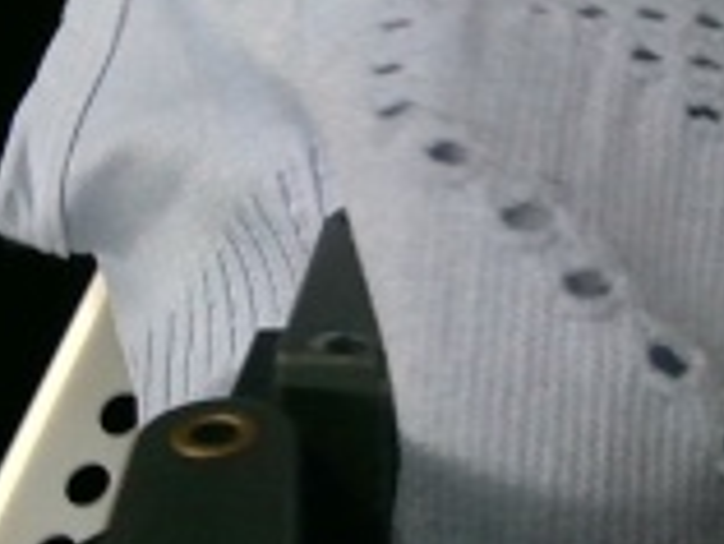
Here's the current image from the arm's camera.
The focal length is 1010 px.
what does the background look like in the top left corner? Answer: plain black, very dark
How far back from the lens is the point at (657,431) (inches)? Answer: 2.6
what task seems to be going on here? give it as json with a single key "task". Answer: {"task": "handling a piece of pale knitted fabric with a gripper"}
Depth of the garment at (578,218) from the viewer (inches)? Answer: 2.8
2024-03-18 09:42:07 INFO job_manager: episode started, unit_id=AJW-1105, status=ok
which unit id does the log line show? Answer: the unit id in the log is AJW-1105.
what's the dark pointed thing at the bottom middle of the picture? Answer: it looks like a finger of the gripper, black and tapering to a point.
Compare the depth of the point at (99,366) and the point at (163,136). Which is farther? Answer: point at (99,366)
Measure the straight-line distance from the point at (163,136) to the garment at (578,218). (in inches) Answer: 3.3
